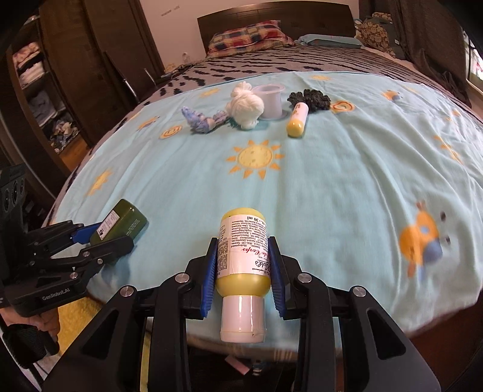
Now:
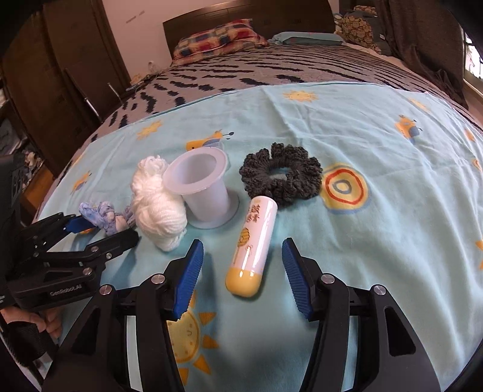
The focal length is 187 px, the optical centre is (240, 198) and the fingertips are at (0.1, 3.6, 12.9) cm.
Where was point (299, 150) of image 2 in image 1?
[318, 92]
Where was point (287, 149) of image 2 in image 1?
[312, 91]
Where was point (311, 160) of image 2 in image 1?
[325, 96]
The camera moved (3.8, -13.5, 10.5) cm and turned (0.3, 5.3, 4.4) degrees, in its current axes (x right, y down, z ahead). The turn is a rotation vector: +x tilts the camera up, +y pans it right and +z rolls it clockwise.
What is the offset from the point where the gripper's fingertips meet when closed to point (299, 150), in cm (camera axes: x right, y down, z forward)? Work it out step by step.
Same point in image 1: (318, 92)
Lens distortion: too large to triangulate
Depth ~ 14.6 cm
Right of the camera ~ 4.9 cm
Down from the camera ~ -3.9 cm
From the fingertips = (right, down, depth) - fingertips = (4.9, -3.9, 14.6) - (0.1, 3.6, 12.9) = (4.8, -7.5, 1.7) cm
Between the fingers? no
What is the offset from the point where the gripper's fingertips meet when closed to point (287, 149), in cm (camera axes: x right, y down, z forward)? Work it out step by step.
Same point in image 1: (312, 91)
Lens distortion: too large to triangulate
Depth ~ 14.7 cm
Right of the camera ~ 3.9 cm
Down from the camera ~ -4.1 cm
From the fingertips = (right, down, depth) - fingertips = (3.9, -4.1, 14.7) - (0.1, 3.6, 12.9) = (3.8, -7.7, 1.8) cm
Between the fingers? no
